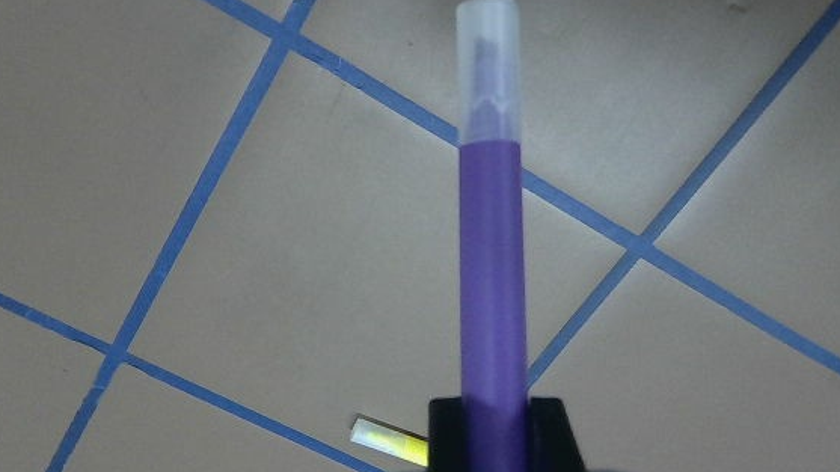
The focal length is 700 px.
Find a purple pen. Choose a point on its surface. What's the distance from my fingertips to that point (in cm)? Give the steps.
Where the fingertips would meet: at (495, 440), depth ≈ 16.0 cm
Purple pen: at (492, 240), depth ≈ 16.2 cm
Ahead = object depth - fingertip depth = 16.2 - 16.0 = 0.2 cm
Right of the fingertips ≈ -0.1 cm
Down from the fingertips ≈ -4.6 cm
Total distance = √(ahead² + right² + down²) = √(0.2² + (-0.1)² + (-4.6)²) = 4.6 cm
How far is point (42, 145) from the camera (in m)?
0.39
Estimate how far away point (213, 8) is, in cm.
36.2
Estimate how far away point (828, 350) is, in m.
0.45
